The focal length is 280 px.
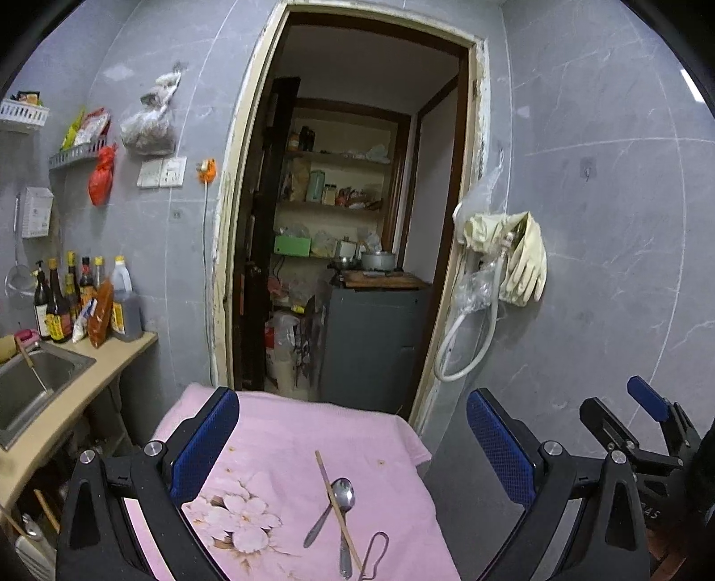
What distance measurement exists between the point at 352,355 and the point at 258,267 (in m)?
0.752

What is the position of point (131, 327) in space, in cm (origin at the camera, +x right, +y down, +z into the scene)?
(-67.0, 4.9, 63.2)

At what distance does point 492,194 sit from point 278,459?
0.852m

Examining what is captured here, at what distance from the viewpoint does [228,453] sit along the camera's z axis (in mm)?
390

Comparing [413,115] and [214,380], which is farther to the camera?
[413,115]

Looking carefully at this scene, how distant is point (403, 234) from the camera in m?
1.814

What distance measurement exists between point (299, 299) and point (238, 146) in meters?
1.466

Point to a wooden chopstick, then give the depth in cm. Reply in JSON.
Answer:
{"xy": [324, 474], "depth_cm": 39.2}

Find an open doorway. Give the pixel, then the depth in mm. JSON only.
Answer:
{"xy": [358, 224], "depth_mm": 1991}

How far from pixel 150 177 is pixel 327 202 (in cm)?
142.7

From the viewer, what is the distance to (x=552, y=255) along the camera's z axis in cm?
54.4

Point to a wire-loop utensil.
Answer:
(373,554)

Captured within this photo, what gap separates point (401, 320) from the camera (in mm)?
1231

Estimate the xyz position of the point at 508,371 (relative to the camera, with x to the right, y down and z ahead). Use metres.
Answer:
(0.442, 0.170, 0.681)

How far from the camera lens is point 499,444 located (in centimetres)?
7.8

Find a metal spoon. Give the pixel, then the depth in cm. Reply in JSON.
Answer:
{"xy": [344, 492], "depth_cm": 35.0}

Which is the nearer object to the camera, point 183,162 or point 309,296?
point 183,162

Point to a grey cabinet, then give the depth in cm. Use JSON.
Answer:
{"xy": [371, 340], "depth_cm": 122.2}

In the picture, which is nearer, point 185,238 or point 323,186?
point 185,238

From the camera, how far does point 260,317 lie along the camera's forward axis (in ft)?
5.158

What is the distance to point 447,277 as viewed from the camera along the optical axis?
0.836 metres

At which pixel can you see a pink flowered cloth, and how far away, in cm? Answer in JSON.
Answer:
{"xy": [291, 429], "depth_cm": 48.3}

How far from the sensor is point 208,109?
1.805 feet
